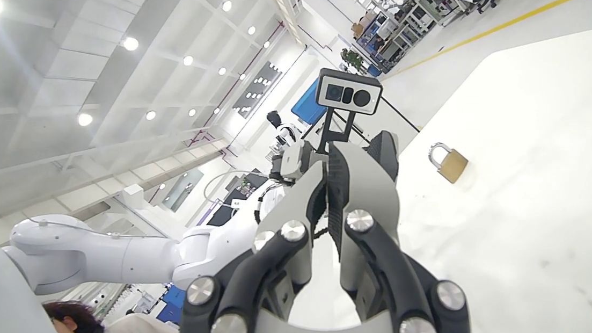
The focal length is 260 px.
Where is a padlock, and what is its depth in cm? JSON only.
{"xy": [453, 166], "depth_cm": 39.8}
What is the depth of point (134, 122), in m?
4.697
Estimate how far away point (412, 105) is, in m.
3.428
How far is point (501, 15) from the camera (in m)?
2.816
